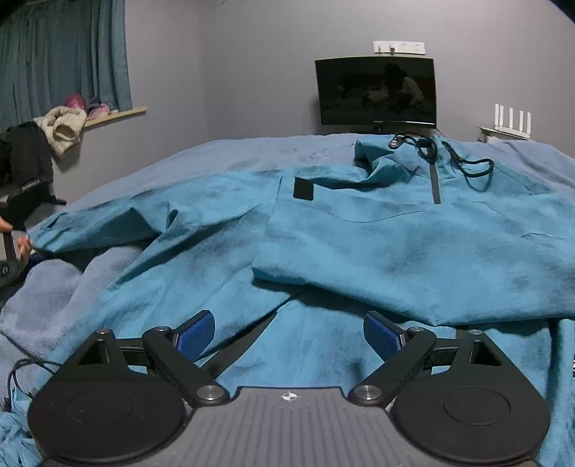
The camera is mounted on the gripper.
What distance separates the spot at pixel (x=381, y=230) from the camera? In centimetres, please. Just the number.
29.8
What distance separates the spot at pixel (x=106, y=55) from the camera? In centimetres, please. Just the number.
138.5
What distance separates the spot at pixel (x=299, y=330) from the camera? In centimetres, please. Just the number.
20.8
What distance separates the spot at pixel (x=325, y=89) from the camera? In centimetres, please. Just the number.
157.8
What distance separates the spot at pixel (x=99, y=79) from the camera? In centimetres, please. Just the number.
143.9
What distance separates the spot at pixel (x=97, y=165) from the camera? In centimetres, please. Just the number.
157.7
